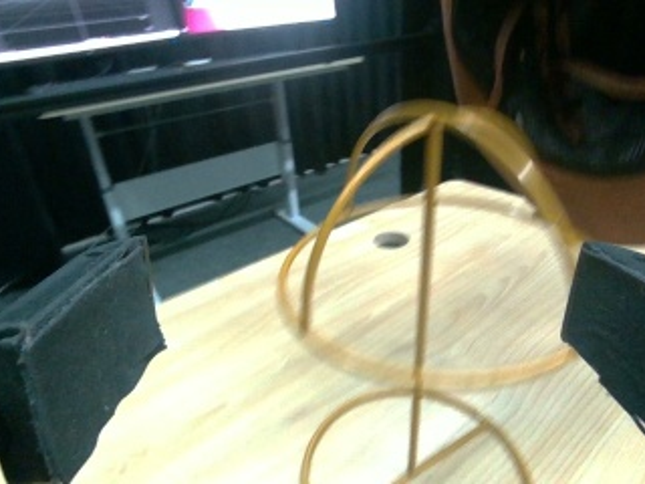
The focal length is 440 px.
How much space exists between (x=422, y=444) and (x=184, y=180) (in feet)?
5.181

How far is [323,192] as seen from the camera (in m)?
2.375

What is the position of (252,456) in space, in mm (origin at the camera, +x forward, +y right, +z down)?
(337, -54, 167)

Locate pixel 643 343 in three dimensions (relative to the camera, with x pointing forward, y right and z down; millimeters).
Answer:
(75, 55, 17)

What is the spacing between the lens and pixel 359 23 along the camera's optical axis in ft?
7.830

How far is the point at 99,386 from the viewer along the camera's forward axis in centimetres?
7.3

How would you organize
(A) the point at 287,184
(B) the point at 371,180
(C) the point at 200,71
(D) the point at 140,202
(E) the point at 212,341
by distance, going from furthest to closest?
(B) the point at 371,180 → (A) the point at 287,184 → (D) the point at 140,202 → (C) the point at 200,71 → (E) the point at 212,341

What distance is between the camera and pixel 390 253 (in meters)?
0.590

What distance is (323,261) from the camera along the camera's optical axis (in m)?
0.587

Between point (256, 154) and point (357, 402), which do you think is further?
point (256, 154)

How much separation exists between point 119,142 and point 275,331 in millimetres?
1600

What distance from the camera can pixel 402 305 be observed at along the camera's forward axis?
48.8 centimetres

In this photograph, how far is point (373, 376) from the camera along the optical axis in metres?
0.399

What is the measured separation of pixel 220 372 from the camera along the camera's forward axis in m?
0.422

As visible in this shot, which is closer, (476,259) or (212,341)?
(212,341)

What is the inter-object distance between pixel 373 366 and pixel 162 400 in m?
0.197

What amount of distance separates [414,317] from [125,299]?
0.416m
